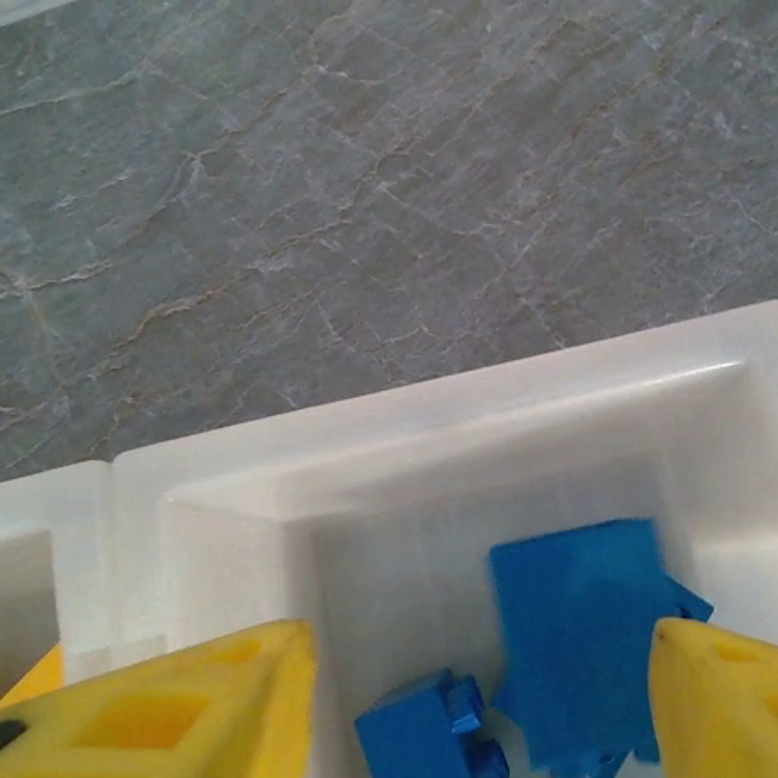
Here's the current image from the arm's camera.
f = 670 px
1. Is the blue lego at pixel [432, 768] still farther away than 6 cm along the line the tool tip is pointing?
no
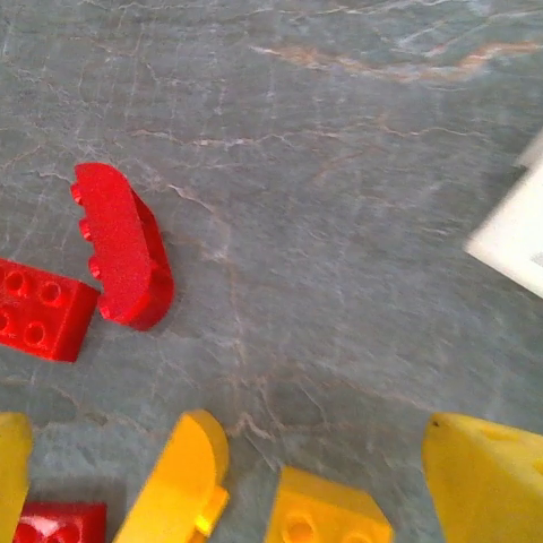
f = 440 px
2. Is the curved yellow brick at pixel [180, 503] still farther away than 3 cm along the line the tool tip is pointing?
no
